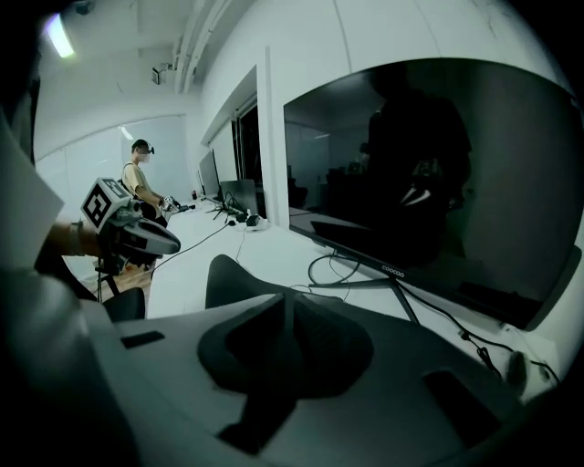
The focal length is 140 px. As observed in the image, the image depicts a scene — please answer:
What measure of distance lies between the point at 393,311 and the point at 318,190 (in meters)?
0.33

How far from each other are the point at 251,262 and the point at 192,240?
0.42m

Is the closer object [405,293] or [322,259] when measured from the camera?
[405,293]

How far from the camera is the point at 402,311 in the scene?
0.757 ft

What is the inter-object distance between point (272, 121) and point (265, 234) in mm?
622

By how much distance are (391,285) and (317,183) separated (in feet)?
1.06

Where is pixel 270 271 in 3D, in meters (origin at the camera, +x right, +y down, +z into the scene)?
(-0.065, 0.134, 0.415)

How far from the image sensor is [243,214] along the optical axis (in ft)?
2.56

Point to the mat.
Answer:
(227, 277)

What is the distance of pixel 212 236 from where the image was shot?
670 mm

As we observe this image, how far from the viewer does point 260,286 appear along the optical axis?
1.129 feet

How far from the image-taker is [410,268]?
0.627ft

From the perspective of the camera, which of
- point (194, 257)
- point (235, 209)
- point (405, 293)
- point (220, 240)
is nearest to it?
point (405, 293)

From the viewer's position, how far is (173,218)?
108.2 centimetres

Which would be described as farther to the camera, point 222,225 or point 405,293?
point 222,225

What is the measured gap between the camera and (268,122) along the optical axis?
64.4 cm

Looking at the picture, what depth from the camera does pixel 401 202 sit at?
18.2cm

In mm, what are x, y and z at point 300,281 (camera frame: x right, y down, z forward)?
(26, 148, 368)
